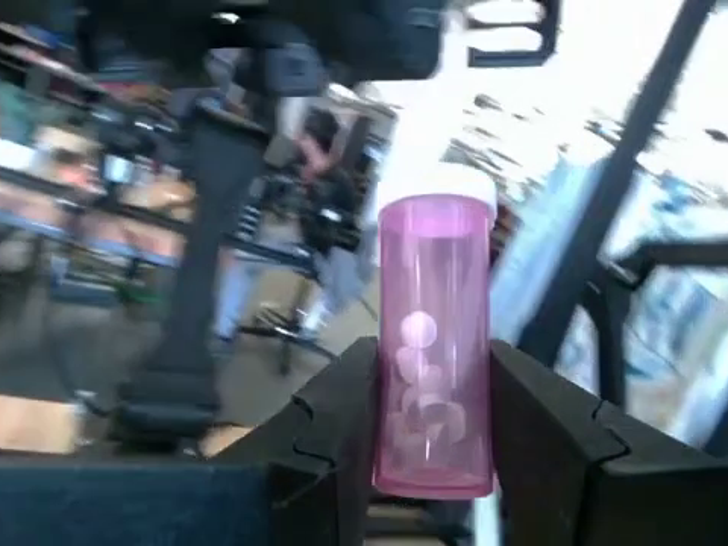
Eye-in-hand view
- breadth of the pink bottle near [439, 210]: 2.2 cm
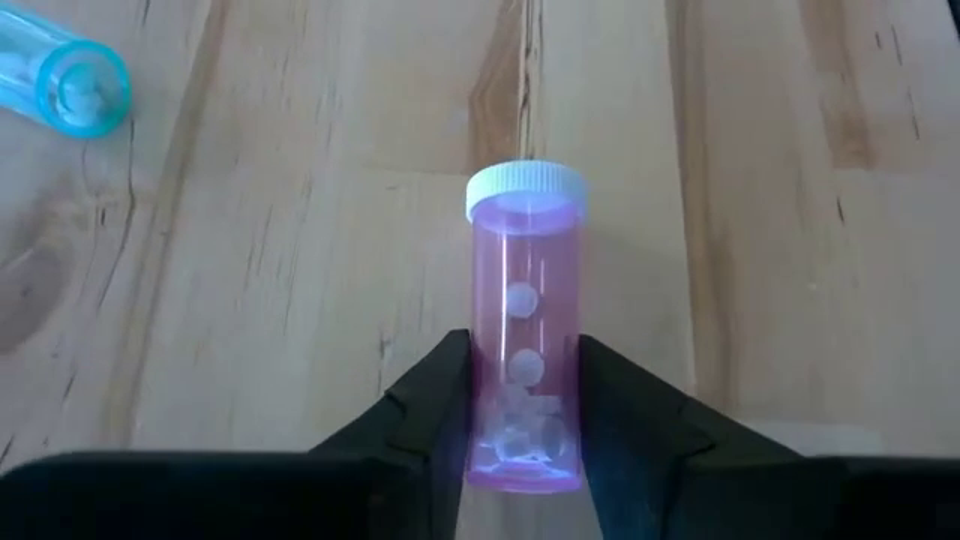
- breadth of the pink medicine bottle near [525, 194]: 2.1 cm
